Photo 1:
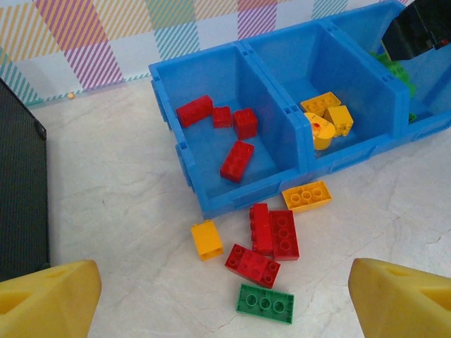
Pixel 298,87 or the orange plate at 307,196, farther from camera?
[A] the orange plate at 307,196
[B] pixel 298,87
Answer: B
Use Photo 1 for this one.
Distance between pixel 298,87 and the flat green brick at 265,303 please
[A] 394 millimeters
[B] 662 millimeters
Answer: A
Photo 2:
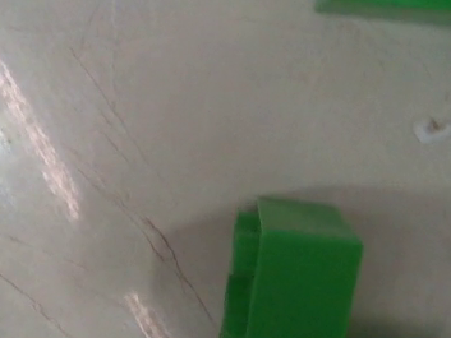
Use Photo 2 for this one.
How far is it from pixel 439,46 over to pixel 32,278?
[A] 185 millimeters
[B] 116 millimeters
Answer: B
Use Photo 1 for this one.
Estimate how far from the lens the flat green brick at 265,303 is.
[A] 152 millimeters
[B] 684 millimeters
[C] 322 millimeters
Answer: C
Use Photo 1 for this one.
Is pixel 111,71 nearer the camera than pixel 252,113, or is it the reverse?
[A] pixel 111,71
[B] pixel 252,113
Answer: B
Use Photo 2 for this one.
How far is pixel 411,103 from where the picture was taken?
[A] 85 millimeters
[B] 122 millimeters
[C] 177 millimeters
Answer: B
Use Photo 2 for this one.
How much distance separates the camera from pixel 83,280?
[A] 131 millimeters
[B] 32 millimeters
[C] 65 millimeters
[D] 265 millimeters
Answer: A
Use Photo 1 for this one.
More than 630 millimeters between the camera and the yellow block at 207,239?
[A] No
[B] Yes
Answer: A
